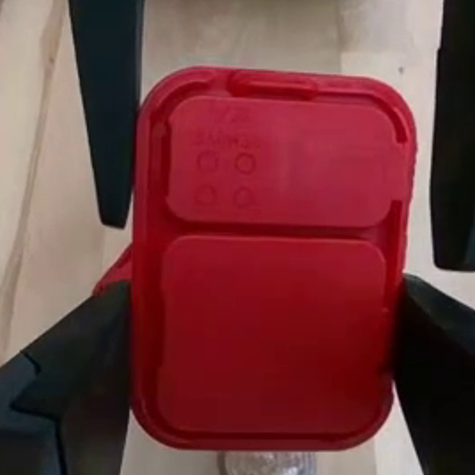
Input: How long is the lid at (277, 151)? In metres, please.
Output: My estimate is 0.064 metres.
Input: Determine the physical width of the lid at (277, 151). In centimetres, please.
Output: Looks like 4.5 centimetres.
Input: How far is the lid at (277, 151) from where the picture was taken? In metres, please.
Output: Roughly 0.092 metres.
